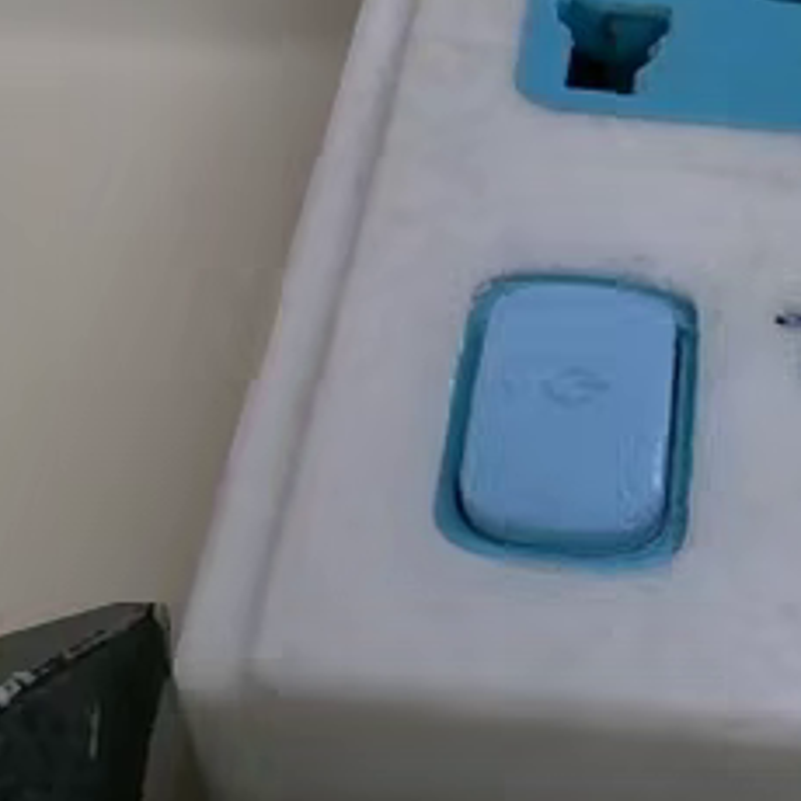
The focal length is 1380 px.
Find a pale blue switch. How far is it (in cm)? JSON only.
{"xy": [569, 426], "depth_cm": 7.5}
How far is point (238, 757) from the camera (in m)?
0.073
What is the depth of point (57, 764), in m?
0.077
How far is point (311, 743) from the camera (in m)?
0.072
